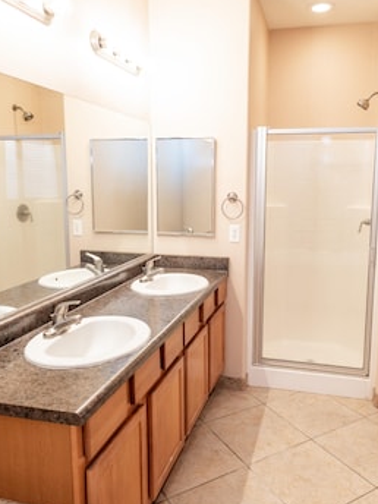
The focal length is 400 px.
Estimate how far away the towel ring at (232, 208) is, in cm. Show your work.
Endpoints: (232, 191), (232, 220)
True size ≈ 20.3 cm
Size in the image = 220 − 191 = 29 px
Distance = focal length × true size ÷ size in the image = 400 × 20.3 ÷ 29 = 280.0 cm
